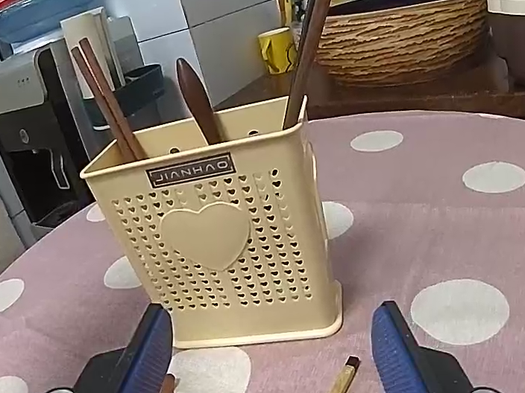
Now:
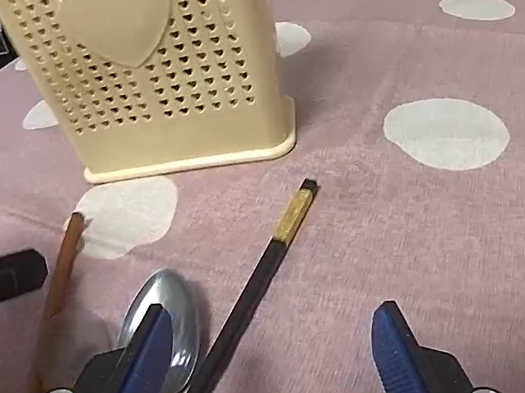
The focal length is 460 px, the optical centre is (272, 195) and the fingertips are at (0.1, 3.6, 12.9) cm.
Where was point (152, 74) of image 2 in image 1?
[233, 275]
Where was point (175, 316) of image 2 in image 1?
out of view
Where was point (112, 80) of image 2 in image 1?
[200, 277]
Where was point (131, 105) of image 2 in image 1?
[214, 295]
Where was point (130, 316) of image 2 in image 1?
out of view
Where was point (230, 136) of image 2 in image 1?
[292, 320]
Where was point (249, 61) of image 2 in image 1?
[308, 269]
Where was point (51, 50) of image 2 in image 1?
[151, 252]
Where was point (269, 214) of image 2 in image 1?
[322, 384]
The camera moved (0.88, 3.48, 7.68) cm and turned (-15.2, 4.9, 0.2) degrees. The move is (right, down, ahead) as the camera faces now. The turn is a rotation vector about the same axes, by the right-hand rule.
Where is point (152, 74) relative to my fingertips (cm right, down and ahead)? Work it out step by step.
Same point in image 1: (233, 275)
Lens distortion: too large to triangulate
Estimated depth: about 21.8 cm
Right of the camera: about -6.0 cm
Down from the camera: about -6.1 cm
Offset = (right, down, depth) - fingertips = (-6.0, -6.1, 21.8) - (0.1, 3.6, 12.9) = (-6.1, -9.7, 8.9) cm
Would closing now pinch that exact spot? no
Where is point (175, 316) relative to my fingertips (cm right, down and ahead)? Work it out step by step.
Same point in image 1: out of view, so can't triangulate
Estimated depth: about 17.0 cm
Right of the camera: about -3.7 cm
Down from the camera: about 4.7 cm
Offset = (right, down, depth) - fingertips = (-3.7, 4.7, 17.0) - (0.1, 3.6, 12.9) = (-3.8, 1.1, 4.1) cm
Would closing now pinch that exact spot? no
